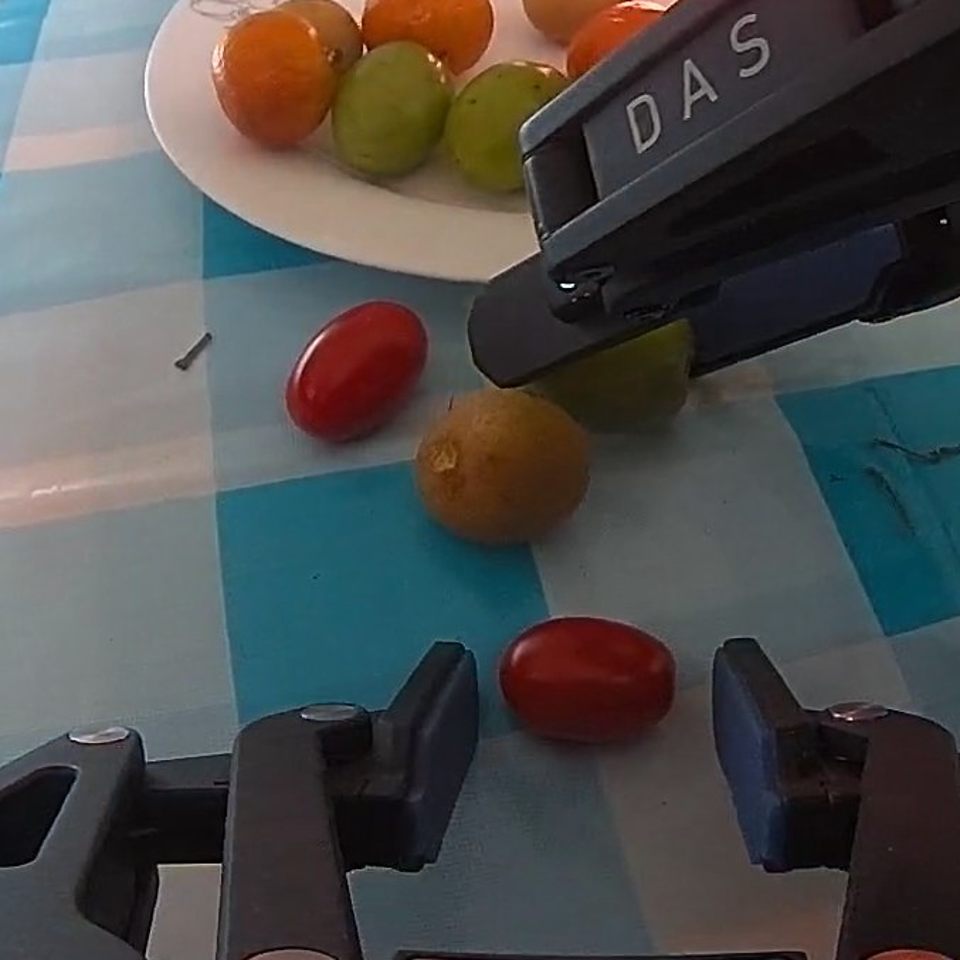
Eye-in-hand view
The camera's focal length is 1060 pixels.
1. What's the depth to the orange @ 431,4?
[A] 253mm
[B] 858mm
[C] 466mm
[A]
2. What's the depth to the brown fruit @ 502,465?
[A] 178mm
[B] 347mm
[A]
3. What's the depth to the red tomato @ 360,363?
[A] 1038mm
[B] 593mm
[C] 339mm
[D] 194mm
[D]
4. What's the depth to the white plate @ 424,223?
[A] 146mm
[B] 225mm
[B]
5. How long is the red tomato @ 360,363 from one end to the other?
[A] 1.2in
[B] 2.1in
[A]
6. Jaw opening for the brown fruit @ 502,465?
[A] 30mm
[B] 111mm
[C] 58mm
[A]
